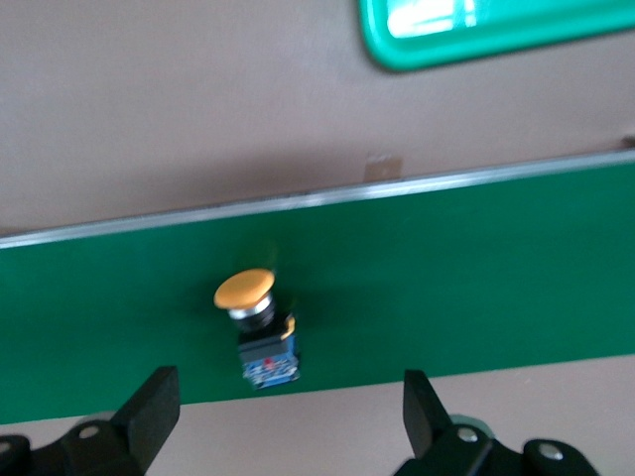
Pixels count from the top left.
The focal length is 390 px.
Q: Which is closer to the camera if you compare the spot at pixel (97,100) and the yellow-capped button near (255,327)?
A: the yellow-capped button near (255,327)
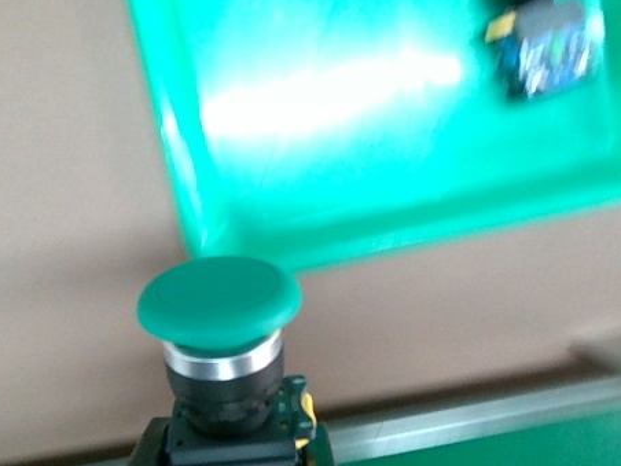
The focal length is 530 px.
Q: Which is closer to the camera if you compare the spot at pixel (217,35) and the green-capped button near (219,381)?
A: the green-capped button near (219,381)
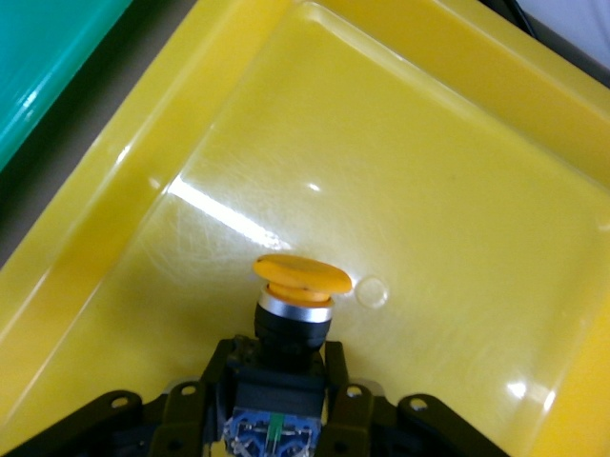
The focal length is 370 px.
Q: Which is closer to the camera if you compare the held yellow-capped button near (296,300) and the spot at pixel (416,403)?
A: the spot at pixel (416,403)
